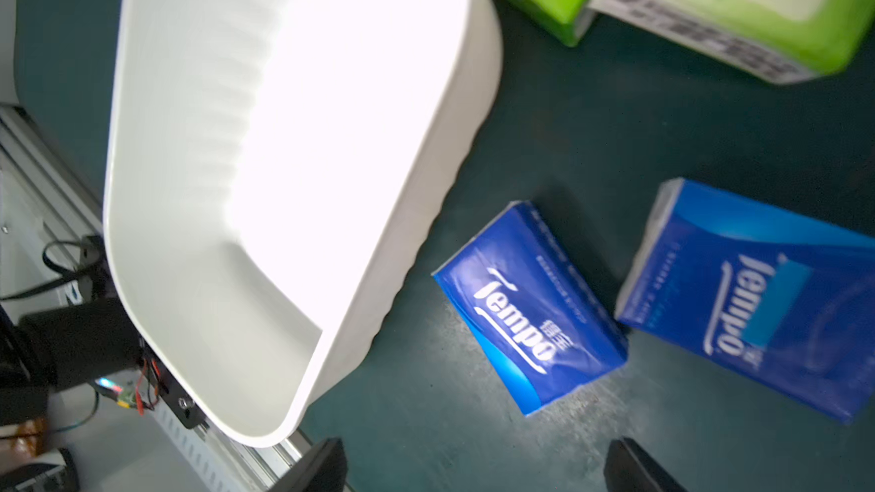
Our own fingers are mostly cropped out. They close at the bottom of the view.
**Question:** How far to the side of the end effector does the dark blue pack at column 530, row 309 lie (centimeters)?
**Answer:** 2.3 centimeters to the right, more or less.

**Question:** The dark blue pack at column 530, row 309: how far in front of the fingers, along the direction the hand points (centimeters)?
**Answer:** About 6.0 centimeters.

